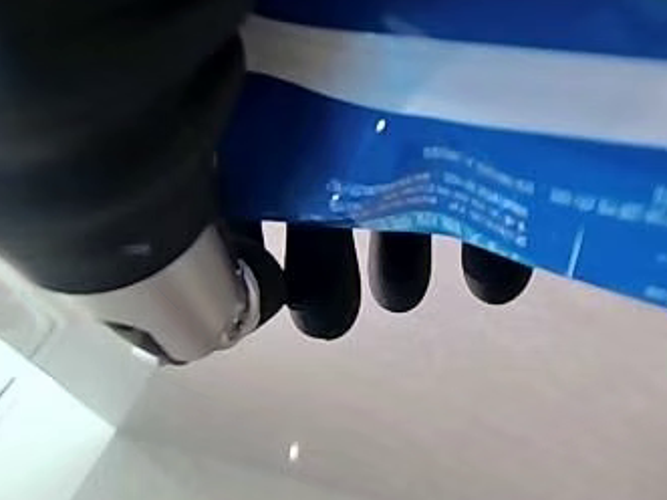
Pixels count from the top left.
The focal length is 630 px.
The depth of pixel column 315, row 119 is 8.7 cm.
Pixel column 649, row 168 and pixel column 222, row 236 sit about 5.9 cm from each other.
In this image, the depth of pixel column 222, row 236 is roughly 9.6 cm.
